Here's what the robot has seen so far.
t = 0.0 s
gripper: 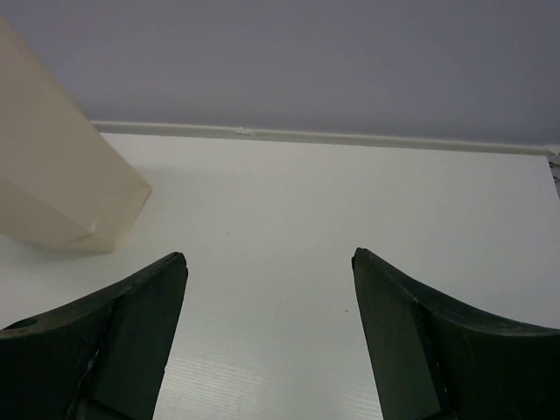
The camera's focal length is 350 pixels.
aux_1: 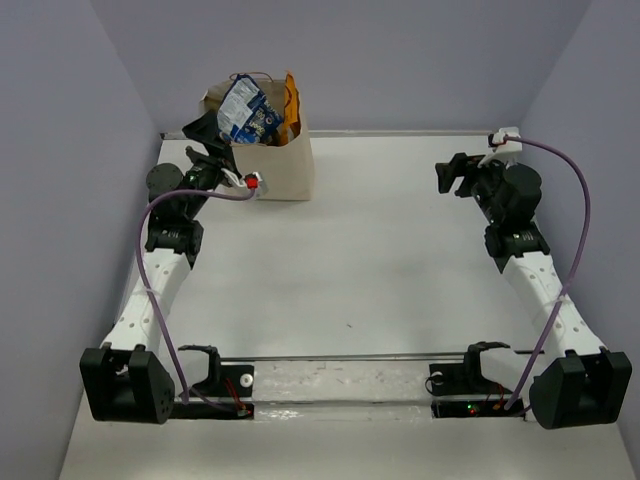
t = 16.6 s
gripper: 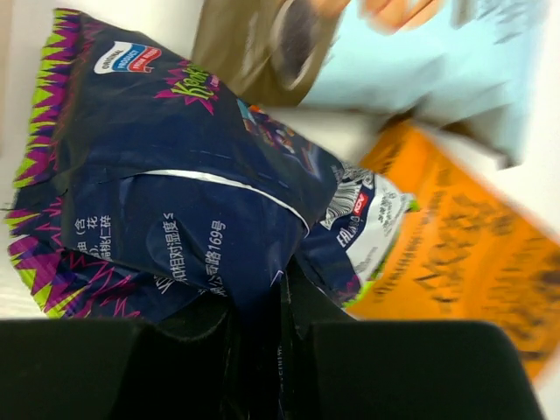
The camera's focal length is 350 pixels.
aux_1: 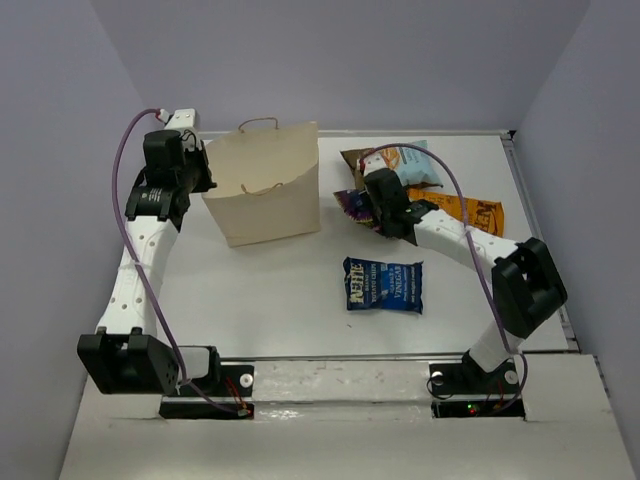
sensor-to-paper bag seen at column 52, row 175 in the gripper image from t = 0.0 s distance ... 38.8 centimeters
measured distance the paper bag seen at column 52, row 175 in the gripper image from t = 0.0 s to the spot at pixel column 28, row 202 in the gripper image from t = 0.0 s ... 3.9 centimeters
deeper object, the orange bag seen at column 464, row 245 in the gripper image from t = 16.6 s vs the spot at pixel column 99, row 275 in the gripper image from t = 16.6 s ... The orange bag seen at column 464, row 245 in the gripper image from t = 16.6 s
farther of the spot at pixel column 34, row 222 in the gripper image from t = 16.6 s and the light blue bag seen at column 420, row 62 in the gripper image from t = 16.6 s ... The light blue bag seen at column 420, row 62 in the gripper image from t = 16.6 s
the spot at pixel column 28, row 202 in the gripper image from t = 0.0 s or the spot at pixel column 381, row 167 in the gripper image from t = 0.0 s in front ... The spot at pixel column 28, row 202 in the gripper image from t = 0.0 s
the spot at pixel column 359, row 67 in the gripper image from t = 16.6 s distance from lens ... 19.9 centimeters
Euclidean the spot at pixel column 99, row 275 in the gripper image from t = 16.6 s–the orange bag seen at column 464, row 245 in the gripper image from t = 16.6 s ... 25.6 centimeters
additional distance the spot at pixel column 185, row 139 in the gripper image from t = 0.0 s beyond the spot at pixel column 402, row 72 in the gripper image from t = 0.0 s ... 15.7 centimeters
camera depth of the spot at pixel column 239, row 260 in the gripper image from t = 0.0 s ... 47.4 centimeters
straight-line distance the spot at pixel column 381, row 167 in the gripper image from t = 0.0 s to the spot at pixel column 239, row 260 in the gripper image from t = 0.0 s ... 26.1 centimeters
